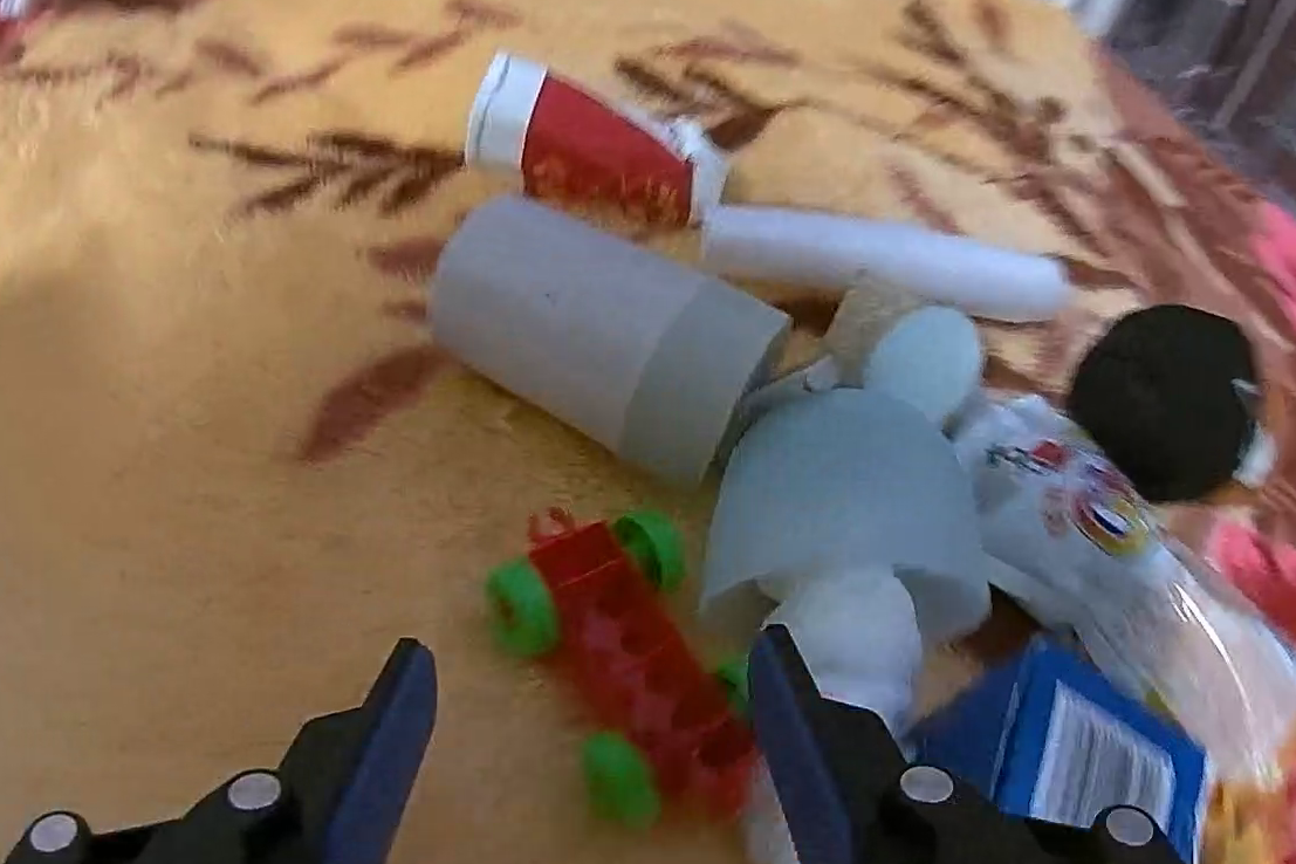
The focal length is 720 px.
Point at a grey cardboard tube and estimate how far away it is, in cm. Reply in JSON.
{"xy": [597, 351], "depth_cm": 15.6}
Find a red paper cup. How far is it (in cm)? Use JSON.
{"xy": [587, 141], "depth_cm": 20.5}
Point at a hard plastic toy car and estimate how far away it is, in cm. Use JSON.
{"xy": [623, 658], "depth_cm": 13.6}
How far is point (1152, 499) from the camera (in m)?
0.16
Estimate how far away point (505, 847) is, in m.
0.12
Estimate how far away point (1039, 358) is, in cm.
21.5
